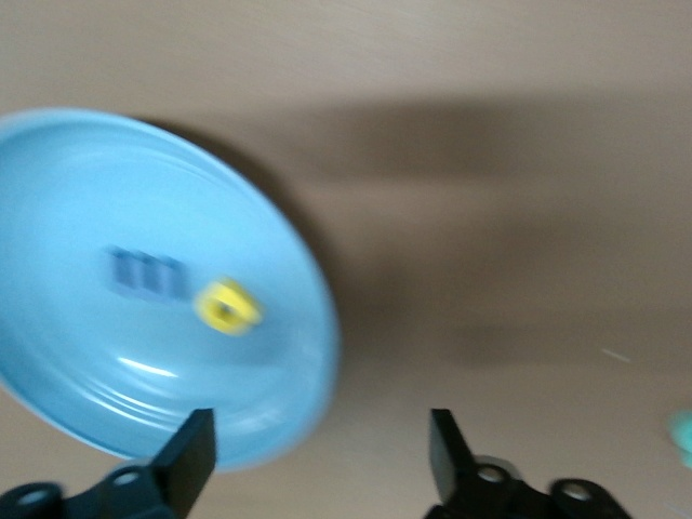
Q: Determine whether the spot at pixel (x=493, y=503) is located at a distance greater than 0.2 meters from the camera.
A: No.
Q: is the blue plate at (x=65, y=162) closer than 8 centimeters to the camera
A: No.
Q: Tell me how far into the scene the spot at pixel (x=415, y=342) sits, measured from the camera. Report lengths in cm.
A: Approximately 21.5 centimeters.
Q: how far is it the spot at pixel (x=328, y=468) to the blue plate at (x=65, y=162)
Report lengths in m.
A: Approximately 0.223 meters.
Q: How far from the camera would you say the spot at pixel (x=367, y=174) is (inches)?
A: Approximately 7.1 inches.
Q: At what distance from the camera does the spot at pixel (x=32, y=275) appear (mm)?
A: Approximately 218 millimeters.
